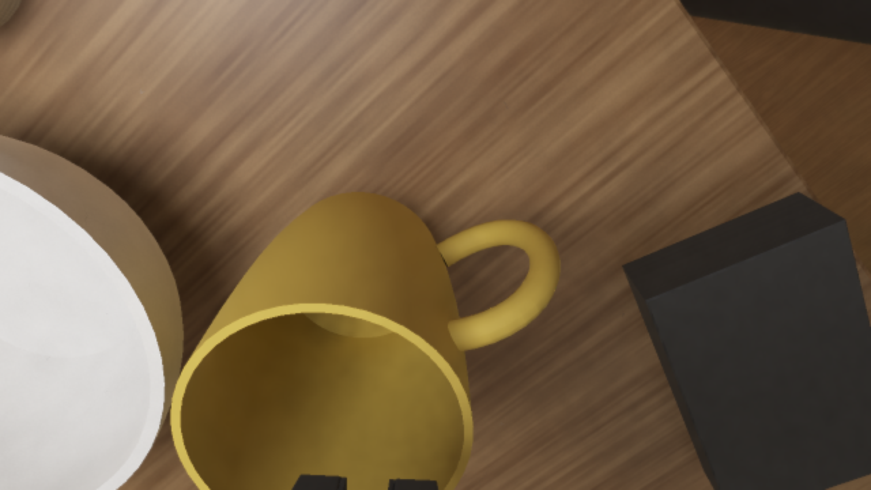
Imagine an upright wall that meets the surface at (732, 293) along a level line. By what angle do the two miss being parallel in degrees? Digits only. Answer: 90
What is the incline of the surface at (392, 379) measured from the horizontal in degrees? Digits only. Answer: 85
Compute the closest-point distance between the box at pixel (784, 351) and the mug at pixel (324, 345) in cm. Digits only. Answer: 5.6
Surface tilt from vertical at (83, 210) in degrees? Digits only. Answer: 3
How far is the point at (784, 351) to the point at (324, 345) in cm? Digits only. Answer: 19.6
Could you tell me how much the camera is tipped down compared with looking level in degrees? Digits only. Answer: 67
